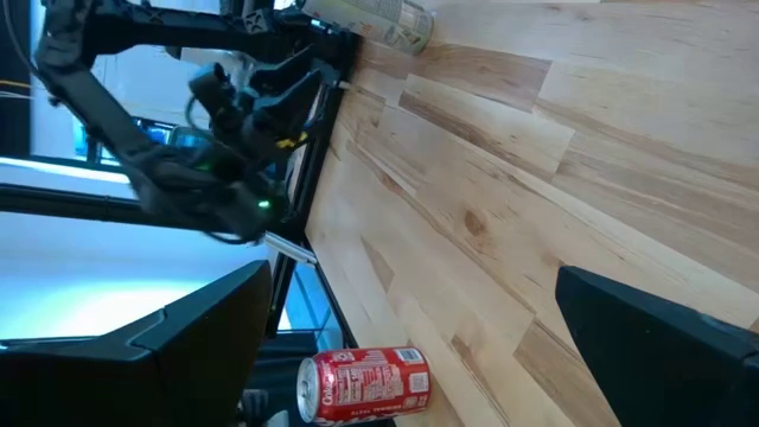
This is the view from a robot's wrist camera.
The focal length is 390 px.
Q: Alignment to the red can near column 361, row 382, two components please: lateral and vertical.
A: 3.3 centimeters left and 21.0 centimeters down, then it's aligned.
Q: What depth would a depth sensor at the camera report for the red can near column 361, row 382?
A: The red can near column 361, row 382 sits about 34.8 centimeters away.
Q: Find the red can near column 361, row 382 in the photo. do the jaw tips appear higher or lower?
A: The jaw tips are higher in the photo.
